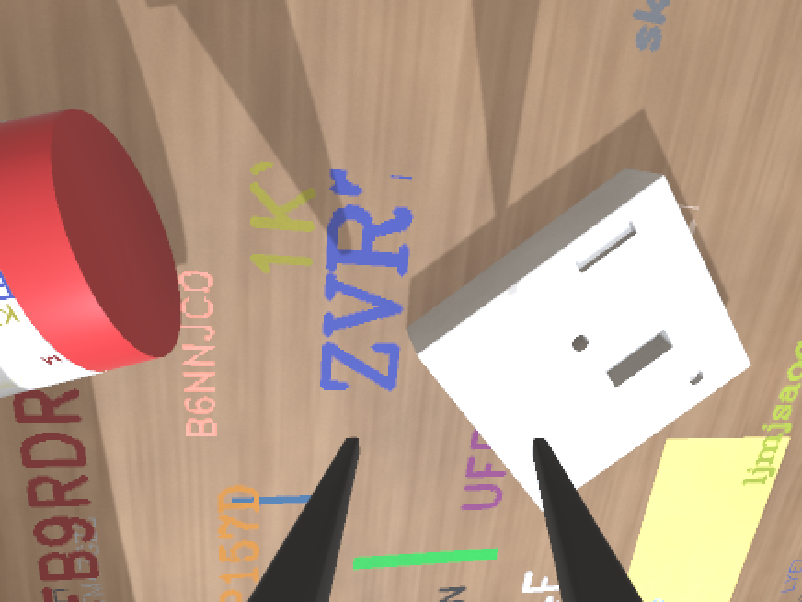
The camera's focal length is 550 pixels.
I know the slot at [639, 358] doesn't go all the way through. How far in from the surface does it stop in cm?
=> 1.2 cm
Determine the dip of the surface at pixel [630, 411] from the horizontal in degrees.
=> 0 deg
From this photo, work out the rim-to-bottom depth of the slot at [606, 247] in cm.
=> 0.4 cm
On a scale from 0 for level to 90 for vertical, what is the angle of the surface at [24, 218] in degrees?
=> 22 deg
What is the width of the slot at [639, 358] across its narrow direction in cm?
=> 1.0 cm
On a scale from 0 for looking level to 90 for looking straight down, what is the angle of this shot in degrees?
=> 70 deg
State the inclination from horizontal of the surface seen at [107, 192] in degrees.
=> 90 deg
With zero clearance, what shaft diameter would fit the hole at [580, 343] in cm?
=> 0.7 cm
